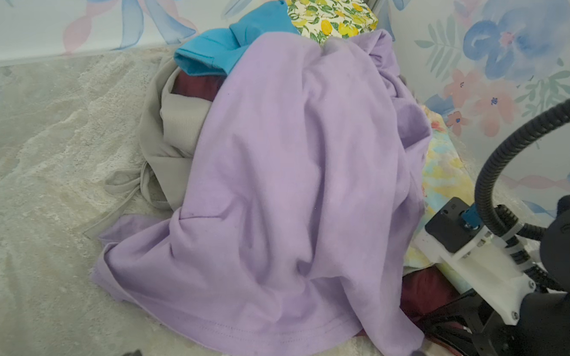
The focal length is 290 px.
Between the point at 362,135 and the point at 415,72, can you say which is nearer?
the point at 362,135

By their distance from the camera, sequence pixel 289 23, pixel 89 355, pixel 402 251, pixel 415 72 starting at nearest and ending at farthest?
pixel 89 355
pixel 402 251
pixel 289 23
pixel 415 72

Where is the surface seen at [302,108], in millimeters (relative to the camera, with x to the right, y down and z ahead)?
(13, -51, 237)

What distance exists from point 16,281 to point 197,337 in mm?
150

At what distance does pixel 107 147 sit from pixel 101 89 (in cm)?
8.6

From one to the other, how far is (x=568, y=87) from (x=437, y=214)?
0.458 meters

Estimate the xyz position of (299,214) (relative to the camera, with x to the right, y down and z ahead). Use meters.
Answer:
(0.011, 0.027, 0.225)

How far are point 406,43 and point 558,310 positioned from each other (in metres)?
0.606

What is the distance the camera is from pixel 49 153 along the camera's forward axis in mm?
284

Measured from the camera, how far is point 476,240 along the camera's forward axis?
224 millimetres

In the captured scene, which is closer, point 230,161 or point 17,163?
point 230,161

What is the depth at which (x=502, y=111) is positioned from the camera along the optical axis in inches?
22.91

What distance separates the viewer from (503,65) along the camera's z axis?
1.844 ft

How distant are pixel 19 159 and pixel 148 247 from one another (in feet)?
0.557

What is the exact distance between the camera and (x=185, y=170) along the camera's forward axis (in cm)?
25.3

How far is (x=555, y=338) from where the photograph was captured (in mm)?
195

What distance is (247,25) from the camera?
291 millimetres

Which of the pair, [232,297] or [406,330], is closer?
[232,297]

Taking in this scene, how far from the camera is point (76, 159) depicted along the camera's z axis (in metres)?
0.290

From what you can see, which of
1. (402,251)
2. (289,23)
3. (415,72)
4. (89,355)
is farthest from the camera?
(415,72)

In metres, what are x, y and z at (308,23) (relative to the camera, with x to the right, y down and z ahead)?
(0.039, -0.245, 0.516)

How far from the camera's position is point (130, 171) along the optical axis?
0.298 metres

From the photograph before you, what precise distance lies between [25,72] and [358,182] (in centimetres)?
38.8
